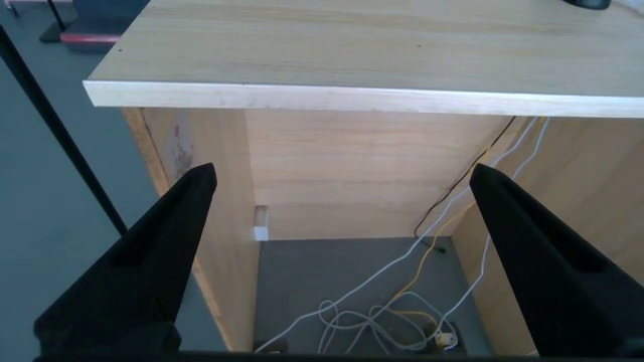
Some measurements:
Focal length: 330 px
Q: what is distance of the spot at (48, 171) to the camera
A: 136.9 centimetres
Q: Check: the spot at (373, 309) nearer than 60 centimetres to camera? Write 1 for yes and 0 for no.
A: 0
Q: Please report the distance between the lens and the spot at (608, 20).
A: 31.9 centimetres
Q: Calculate the distance from the spot at (608, 20) to the spot at (361, 200).
A: 78.9 centimetres
Q: How far into the scene is the spot at (17, 173), counting from the camera?
A: 135.2 centimetres
